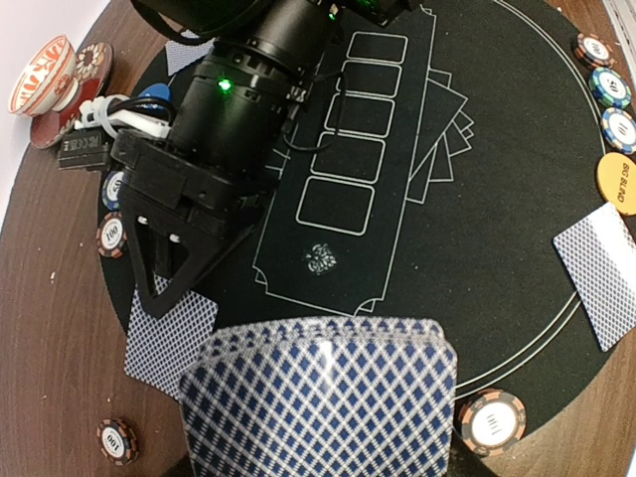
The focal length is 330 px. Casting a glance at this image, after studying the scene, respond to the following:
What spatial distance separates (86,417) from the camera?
22.2 centimetres

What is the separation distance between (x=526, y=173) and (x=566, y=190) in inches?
1.29

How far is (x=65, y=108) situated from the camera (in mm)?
305

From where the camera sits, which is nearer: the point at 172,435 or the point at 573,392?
the point at 573,392

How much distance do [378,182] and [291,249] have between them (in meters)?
0.071

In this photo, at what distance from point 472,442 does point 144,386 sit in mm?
231

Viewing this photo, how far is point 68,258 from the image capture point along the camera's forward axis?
0.259 meters

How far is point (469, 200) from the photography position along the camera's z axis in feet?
0.652

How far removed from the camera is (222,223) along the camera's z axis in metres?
0.141

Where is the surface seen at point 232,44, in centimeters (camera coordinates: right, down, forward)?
(-4.5, -9.6, 13.3)

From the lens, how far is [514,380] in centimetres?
17.1

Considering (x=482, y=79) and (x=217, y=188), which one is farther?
(x=482, y=79)

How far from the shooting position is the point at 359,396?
2.45 inches

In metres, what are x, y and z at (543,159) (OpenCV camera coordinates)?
(0.150, -0.062, 0.194)

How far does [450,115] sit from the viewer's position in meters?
0.213

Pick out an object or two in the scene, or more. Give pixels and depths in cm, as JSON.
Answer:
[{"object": "deck", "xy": [318, 398], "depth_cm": 6.2}]

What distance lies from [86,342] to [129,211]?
0.169 m

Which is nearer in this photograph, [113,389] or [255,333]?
[255,333]
